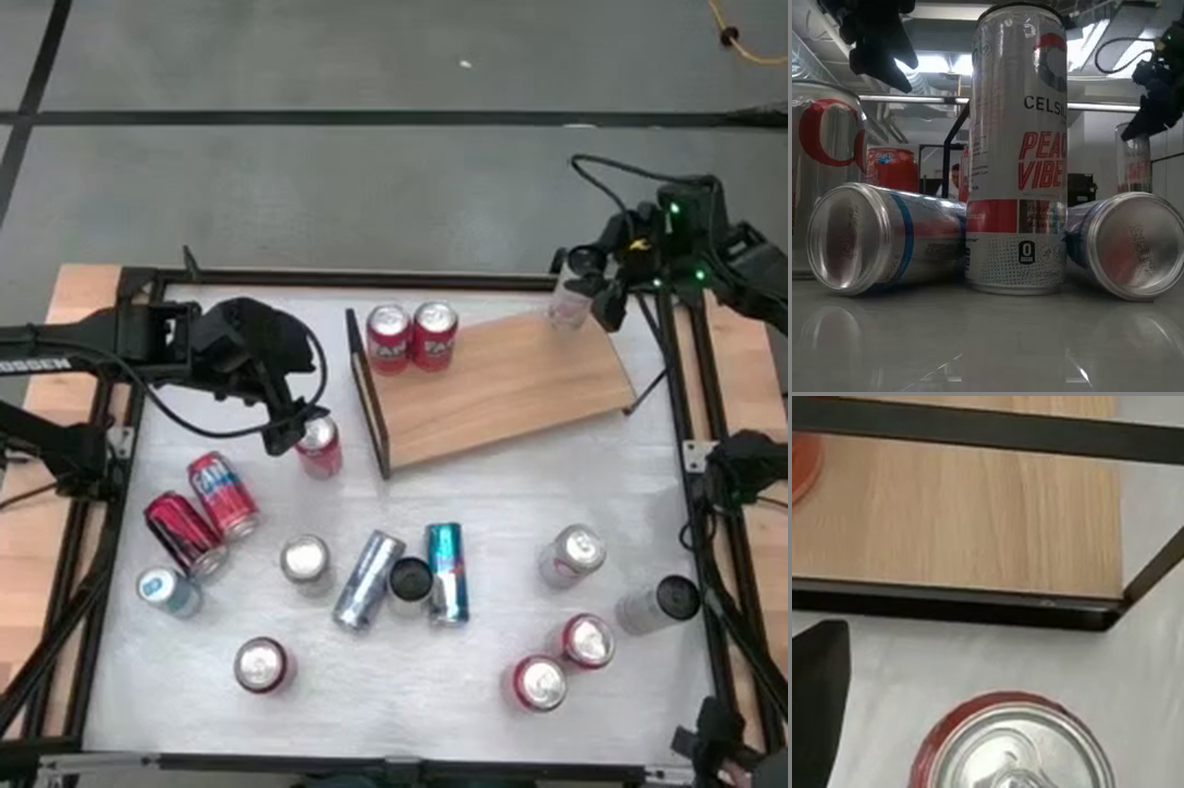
Tell me if point 1170,619 is beyond 20 cm from the camera.
Answer: yes
Which one is farther, camera-wise: point 1090,690 or point 834,735?
Answer: point 1090,690
I'd like the distance from the camera to point 877,510. Measure in centimeters. Just the number.
Answer: 30.4
